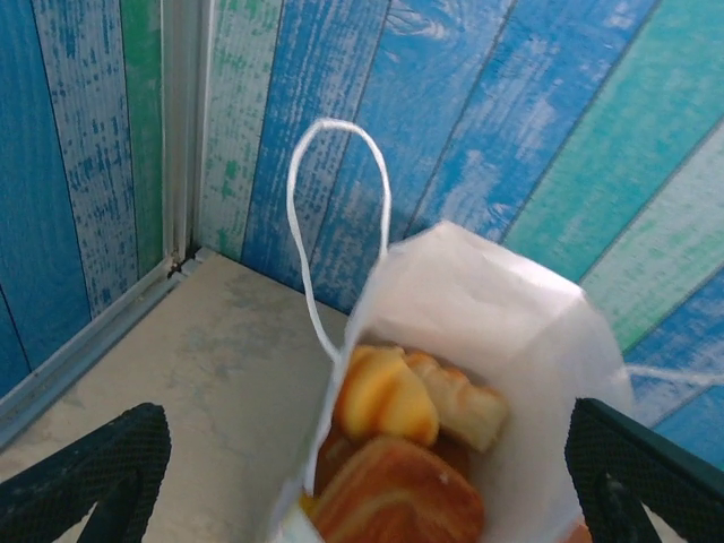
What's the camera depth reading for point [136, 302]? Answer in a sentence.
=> Point [136, 302] has a depth from the camera of 21in.
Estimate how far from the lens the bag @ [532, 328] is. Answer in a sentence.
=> From the lens, the bag @ [532, 328] is about 13in away.
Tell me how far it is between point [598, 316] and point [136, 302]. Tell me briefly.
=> Straight-line distance, point [598, 316] to point [136, 302]: 19in.
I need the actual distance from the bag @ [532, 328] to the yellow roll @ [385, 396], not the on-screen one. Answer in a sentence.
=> The bag @ [532, 328] and the yellow roll @ [385, 396] sit about 5in from each other.
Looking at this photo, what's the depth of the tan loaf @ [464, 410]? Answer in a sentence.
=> The depth of the tan loaf @ [464, 410] is 13in.
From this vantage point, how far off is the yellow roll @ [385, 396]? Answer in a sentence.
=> Judging by eye, the yellow roll @ [385, 396] is 11in from the camera.
